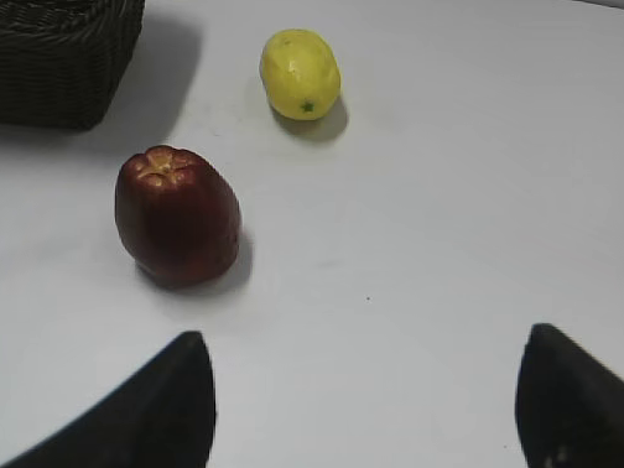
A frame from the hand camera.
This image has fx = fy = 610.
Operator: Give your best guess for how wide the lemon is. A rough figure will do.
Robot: Side to side, the width of the lemon is about 6 centimetres.
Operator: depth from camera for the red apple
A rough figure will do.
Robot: The distance between the lens and the red apple is 34 centimetres.
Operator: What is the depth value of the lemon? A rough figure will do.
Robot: The range from the camera to the lemon is 46 centimetres.
